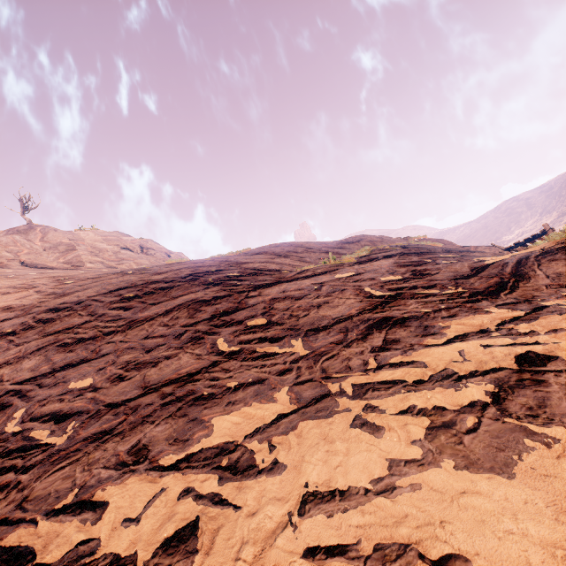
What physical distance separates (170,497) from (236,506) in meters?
0.61

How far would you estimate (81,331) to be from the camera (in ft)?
21.6

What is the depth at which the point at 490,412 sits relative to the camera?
1.96 meters

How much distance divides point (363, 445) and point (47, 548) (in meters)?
2.29

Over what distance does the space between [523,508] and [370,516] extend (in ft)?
2.31

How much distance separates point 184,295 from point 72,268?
18850 millimetres

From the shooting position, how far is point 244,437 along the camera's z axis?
252 centimetres

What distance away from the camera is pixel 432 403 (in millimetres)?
2211

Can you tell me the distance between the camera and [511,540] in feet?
3.88

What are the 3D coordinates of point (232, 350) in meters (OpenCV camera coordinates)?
(-0.80, 1.07, 4.47)

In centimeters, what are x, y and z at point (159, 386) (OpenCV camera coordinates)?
(-172, 145, 394)

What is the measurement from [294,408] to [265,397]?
1.45 feet

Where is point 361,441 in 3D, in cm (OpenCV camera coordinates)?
(56, 114, 203)

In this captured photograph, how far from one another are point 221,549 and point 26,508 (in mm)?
2066

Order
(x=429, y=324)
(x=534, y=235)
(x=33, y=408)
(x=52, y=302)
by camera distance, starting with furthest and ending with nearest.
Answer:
(x=534, y=235) → (x=52, y=302) → (x=33, y=408) → (x=429, y=324)

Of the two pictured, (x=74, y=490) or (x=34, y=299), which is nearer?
(x=74, y=490)

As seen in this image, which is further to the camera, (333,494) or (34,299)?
(34,299)

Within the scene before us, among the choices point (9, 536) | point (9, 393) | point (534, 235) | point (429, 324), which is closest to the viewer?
point (9, 536)

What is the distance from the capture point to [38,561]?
1.85m

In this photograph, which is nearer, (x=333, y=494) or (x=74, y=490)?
(x=333, y=494)

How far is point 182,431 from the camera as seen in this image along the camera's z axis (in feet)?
9.40

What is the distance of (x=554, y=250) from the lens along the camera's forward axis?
193 inches

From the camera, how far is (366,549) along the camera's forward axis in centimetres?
135
